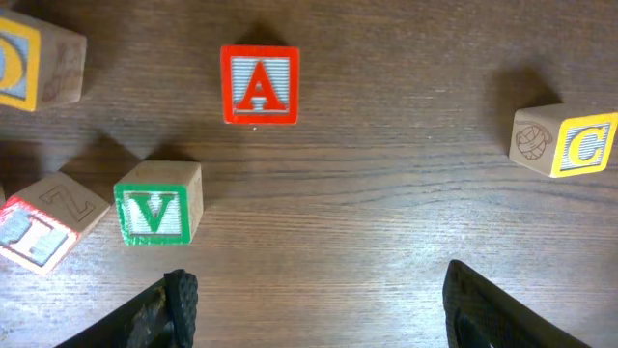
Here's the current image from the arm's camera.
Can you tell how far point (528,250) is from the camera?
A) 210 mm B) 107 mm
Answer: A) 210 mm
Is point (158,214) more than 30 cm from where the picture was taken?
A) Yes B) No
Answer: B) No
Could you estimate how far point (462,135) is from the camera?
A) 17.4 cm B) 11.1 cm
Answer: A) 17.4 cm
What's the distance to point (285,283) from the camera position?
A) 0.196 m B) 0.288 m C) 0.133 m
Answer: A) 0.196 m
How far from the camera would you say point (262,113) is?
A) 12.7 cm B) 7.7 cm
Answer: A) 12.7 cm
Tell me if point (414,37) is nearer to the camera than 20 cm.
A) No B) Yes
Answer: B) Yes
